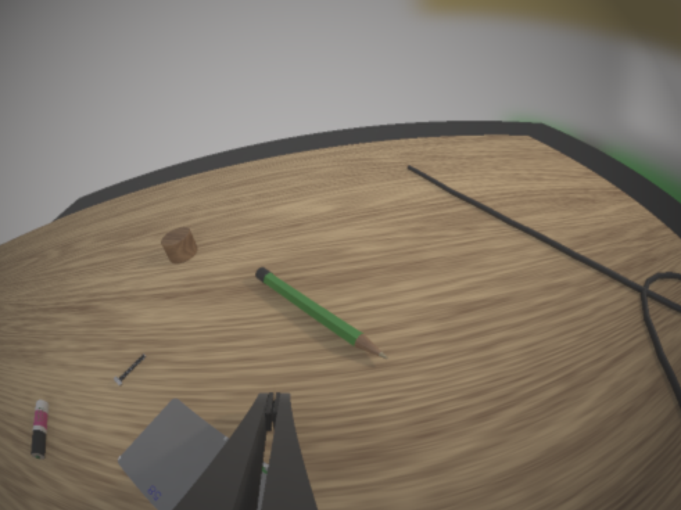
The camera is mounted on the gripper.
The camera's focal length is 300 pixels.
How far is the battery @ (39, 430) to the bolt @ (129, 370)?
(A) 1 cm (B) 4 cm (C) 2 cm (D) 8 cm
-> D
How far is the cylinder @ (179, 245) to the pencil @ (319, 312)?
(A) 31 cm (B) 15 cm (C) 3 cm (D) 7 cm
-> B
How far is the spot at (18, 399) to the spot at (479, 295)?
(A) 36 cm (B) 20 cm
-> A
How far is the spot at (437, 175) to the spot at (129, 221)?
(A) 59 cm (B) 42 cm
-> B
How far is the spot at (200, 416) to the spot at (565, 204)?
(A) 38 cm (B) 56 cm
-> A
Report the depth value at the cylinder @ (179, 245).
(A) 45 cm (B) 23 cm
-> B
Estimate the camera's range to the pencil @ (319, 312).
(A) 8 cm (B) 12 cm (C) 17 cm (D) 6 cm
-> C
